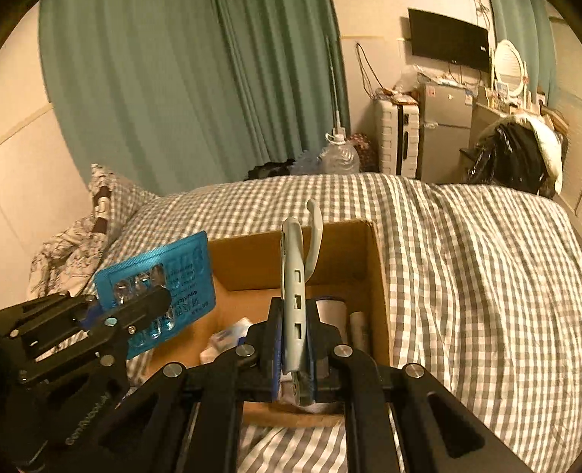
<question>So how far away from us is the point at 255,158 in this picture in meters?</question>
<answer>2.19</answer>
<question>Tell which is farther away: the point at 353,64 or the point at 294,108.</question>
<answer>point at 294,108</answer>
<question>quick q: the point at 272,61 farther from cam than the point at 381,194?</question>
<answer>Yes.</answer>
<question>Please report the distance between the lens and the point at 162,62. (in meters)</question>
<answer>0.88</answer>
<question>Give the depth of the point at 294,261 relative to the camera. (in meters)</question>
<answer>0.12</answer>
<question>Please give distance of the point at 255,158 from the point at 381,194. (in meters)</question>
<answer>1.97</answer>
